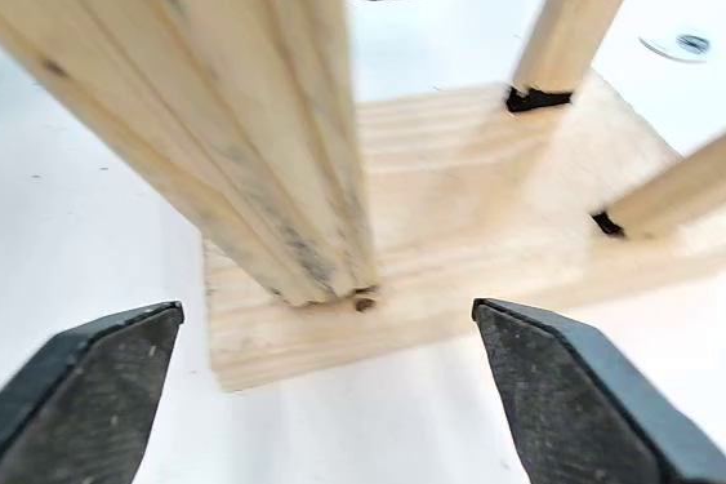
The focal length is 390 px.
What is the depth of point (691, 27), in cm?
31.3
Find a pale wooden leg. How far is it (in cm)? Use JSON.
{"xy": [582, 5], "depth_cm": 18.1}
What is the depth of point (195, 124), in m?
0.073
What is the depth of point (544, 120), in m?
0.230
